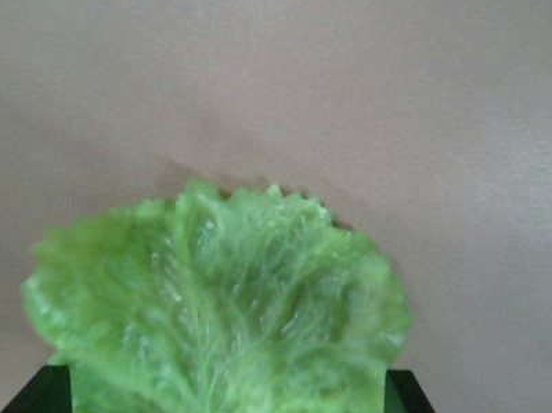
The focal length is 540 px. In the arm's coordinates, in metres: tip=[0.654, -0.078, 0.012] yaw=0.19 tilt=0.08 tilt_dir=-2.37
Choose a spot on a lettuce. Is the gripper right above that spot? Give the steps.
Lettuce: at (226, 329)
Going straight down, the gripper lands at: (232, 381)
Error right in the picture ≈ -0.002 m
Error up in the picture ≈ 0.018 m
Picture right, in the arm's axes = (cos(yaw), sin(yaw)) = (cos(0.19), sin(0.19)) = (0.982, 0.189)
Picture up, in the arm's axes = (-sin(yaw), cos(yaw)) = (-0.189, 0.982)
Move = error right × picture right + error up × picture up = -0.002 × (0.982, 0.189) + 0.018 × (-0.189, 0.982) = (-0.005, 0.017) m
New position = tip + move = (0.654, -0.078) + (-0.005, 0.017) = (0.649, -0.061) m
Length of the move = √((-0.005)² + 0.017²) = 0.018 m
Lined up (within 0.02 m)? 0.018 < 0.02, so yes
